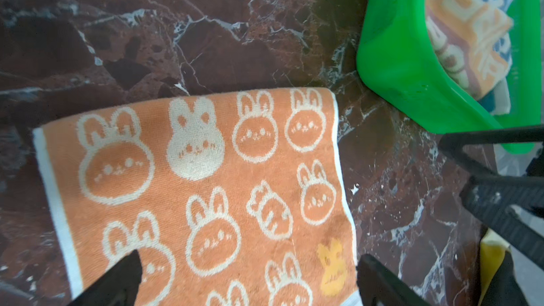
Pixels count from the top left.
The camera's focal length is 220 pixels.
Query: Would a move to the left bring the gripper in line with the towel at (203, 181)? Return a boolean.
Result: true
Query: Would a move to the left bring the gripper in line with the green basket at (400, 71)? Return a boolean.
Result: false
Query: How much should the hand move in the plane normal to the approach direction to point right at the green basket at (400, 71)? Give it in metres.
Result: right: 0.165, up: 0.042
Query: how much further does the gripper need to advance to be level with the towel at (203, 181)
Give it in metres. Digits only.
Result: 0.096
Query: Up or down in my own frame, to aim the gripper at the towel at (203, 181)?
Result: down
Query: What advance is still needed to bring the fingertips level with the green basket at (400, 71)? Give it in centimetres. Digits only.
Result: 18.1
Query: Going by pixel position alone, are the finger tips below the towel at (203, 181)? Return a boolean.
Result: true
